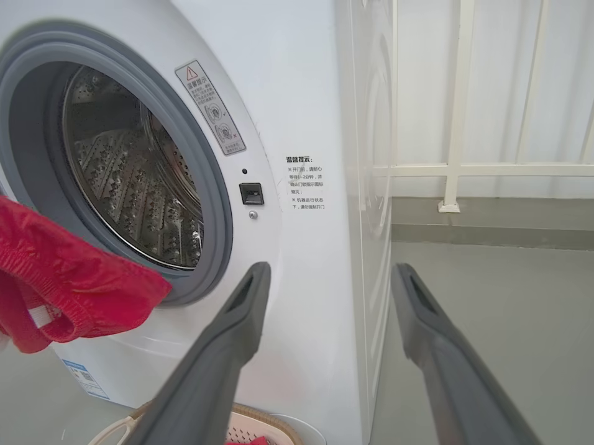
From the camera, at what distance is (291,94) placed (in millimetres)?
219

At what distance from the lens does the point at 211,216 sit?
313 millimetres

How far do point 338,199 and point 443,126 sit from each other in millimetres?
829

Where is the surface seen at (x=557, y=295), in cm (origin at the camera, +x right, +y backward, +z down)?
(61.6, -66.8, 17.3)

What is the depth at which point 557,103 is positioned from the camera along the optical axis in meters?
0.796

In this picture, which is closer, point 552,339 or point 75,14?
point 75,14

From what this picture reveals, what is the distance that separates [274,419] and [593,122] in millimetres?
1083

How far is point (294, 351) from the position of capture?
1.121 feet

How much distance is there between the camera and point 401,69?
868 millimetres

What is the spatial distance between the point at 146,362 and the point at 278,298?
11.46 inches

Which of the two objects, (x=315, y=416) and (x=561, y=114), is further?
(x=561, y=114)

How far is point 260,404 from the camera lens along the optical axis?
0.415 meters

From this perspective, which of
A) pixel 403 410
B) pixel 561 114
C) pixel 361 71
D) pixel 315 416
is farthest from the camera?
pixel 561 114

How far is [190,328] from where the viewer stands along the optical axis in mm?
423

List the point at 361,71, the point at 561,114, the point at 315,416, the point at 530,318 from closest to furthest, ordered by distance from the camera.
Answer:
1. the point at 361,71
2. the point at 315,416
3. the point at 530,318
4. the point at 561,114

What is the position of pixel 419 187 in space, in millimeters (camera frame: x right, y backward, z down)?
(424, -1030, -122)

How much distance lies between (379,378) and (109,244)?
51.8cm

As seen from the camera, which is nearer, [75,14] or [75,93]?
[75,14]

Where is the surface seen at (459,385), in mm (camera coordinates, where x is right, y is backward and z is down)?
(32, -58, 33)

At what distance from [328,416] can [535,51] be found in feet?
3.274

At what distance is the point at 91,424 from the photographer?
0.587 metres

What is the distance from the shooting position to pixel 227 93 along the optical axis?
0.817ft

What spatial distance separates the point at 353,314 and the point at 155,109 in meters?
0.262
